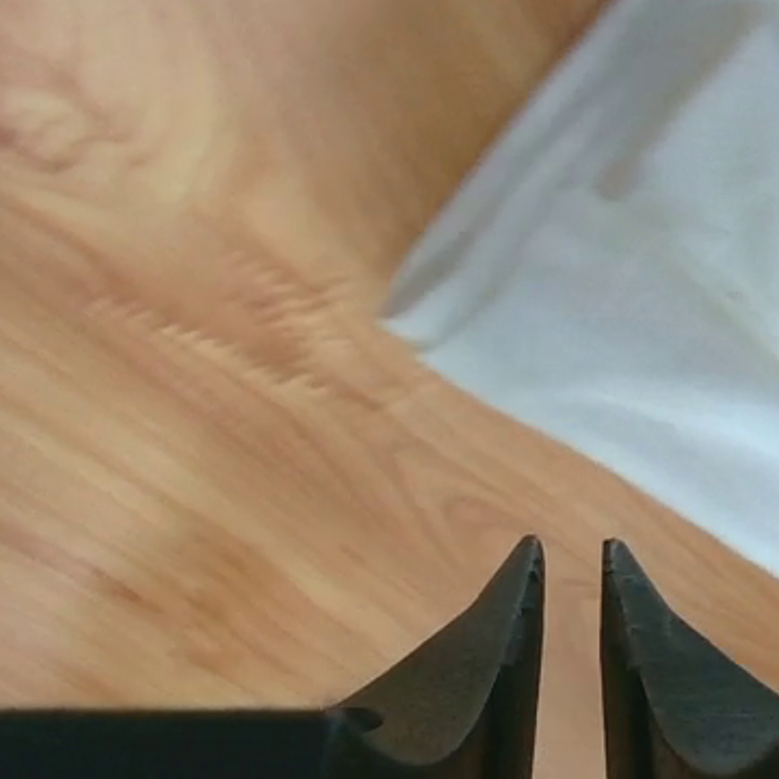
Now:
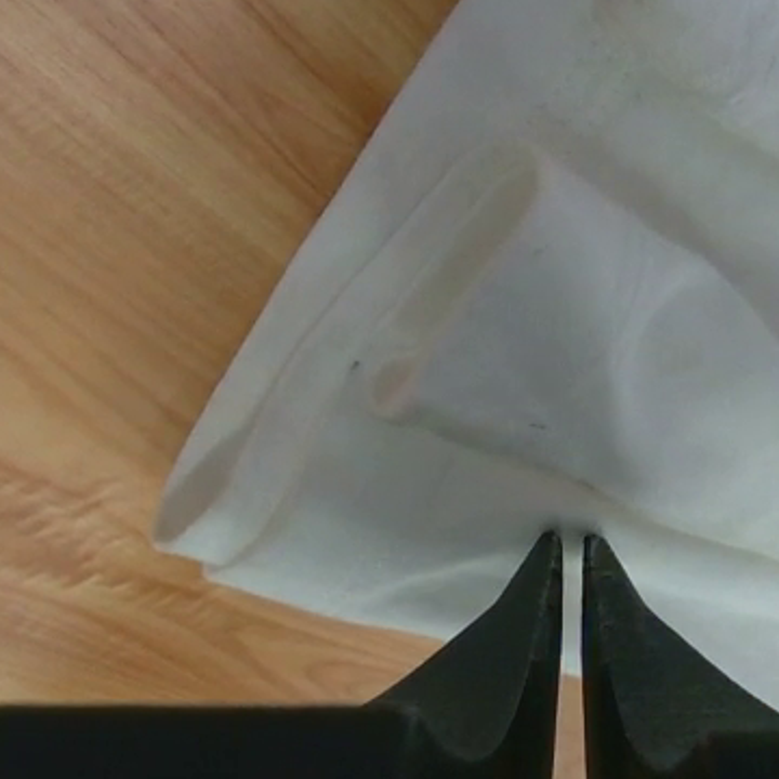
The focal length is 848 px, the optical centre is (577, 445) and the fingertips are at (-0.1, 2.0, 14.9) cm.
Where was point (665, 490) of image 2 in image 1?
out of view
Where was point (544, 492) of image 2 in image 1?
[698, 310]
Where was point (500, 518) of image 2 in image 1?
[661, 331]
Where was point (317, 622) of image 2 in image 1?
[474, 436]
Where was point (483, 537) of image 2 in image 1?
[641, 351]
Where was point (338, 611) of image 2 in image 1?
[509, 407]
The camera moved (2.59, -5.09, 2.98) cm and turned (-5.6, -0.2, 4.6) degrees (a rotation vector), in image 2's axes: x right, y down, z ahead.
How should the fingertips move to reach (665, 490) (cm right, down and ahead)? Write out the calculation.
Match in image 1: out of view, so can't triangulate
Depth by eye ~ 13.8 cm
Right of the camera = (x - centre x) * depth / focal length = (665 - 577) * 13.8 / 848 = 1.4 cm
Down from the camera = (y - centre y) * depth / focal length = (490 - 445) * 13.8 / 848 = 0.7 cm
From the fingertips = (right, down, depth) - fingertips = (1.4, 0.7, 13.8) - (-0.1, 2.0, 14.9) = (1.5, -1.3, -1.1) cm
Is that point where the fingertips would close? maybe
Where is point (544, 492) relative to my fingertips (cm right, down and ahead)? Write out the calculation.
Match in image 1: (698, 310)
Lens distortion: small
Without the rotation = (698, 310) rotated by (5.6, 0.2, -4.6) degrees = (689, 214)
Shift in y = 214 - 492 = -278 px
Pixels from centre = 214 - 445 = -231 px
Depth = (focal length * move down - pixels from centre * move ahead) / shift = (848 * (-5.09) - (-231) * 2.98) / (-278) = (-4316.32 - (-688.38)) / (-278) = -3627.94 / (-278) = 13.1 cm
Right of the camera = (x - centre x) * depth / focal length = (544 - 577) * 13.1 / 848 = -0.5 cm
Down from the camera = (y - centre y) * depth / focal length = (492 - 445) * 13.1 / 848 = 0.7 cm
From the fingertips = (right, down, depth) - fingertips = (-0.5, 0.7, 13.1) - (-0.1, 2.0, 14.9) = (-0.4, -1.3, -1.8) cm
Is that point where the fingertips would close? no
